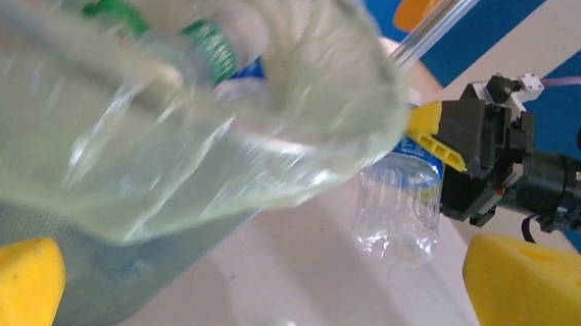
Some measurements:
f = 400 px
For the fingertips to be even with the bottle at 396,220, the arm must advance 0.174 m.
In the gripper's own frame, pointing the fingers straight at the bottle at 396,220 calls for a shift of 0.107 m to the right and 0.141 m down.
